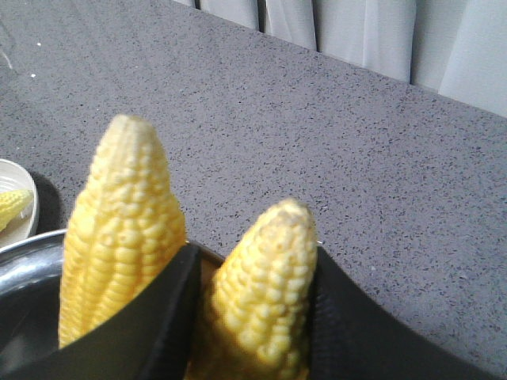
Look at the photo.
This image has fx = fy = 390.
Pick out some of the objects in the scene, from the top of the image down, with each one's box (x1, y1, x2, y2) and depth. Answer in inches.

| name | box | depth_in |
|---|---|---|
| white curtain | [177, 0, 507, 117] | 13.4 |
| white bowl | [0, 159, 39, 248] | 15.5 |
| black metal bowl | [0, 230, 499, 380] | 2.7 |

